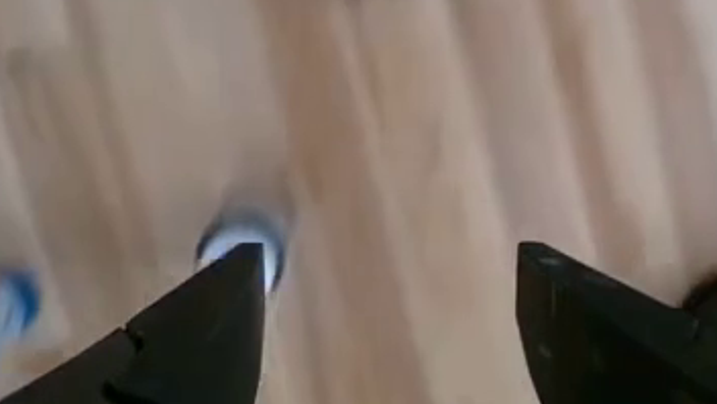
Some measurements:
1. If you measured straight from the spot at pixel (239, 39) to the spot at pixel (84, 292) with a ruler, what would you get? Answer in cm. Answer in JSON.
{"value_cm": 14.6}
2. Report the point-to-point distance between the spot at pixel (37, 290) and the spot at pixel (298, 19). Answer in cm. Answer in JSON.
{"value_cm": 18.4}
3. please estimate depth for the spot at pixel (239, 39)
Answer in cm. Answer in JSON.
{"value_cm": 31.2}
